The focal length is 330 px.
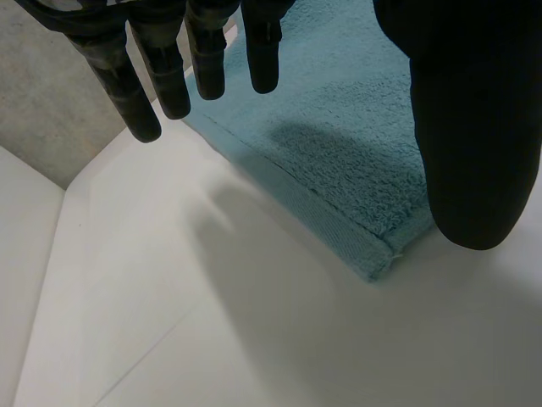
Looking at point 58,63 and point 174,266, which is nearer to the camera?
point 174,266

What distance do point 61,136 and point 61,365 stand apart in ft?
1.496

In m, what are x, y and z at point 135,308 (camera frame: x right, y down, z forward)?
(-0.106, 0.079, 0.257)

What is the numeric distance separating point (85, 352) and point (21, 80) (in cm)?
49.6

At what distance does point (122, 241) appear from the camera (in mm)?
341

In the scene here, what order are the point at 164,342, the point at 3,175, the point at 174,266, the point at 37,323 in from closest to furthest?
the point at 164,342, the point at 174,266, the point at 37,323, the point at 3,175

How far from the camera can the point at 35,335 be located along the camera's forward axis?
0.317 meters

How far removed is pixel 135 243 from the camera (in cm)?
32.1

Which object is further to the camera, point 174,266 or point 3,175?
point 3,175

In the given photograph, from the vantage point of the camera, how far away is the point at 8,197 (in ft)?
1.494

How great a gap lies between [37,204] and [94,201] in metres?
0.114

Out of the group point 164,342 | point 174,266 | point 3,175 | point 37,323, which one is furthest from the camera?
point 3,175

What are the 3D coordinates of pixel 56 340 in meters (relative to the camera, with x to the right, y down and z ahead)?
(-0.192, 0.119, 0.293)

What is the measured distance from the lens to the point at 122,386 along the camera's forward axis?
212 millimetres

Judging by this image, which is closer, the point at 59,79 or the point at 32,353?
the point at 32,353

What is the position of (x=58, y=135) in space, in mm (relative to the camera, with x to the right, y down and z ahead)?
(-378, -126, 585)

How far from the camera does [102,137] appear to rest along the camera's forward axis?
0.615 metres

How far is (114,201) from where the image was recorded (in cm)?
42.3

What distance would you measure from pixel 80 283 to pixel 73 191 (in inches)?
11.71

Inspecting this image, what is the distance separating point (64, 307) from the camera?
12.59 inches

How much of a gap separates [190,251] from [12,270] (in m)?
0.254

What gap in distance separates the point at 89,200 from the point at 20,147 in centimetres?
21.2

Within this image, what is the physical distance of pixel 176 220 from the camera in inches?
12.09
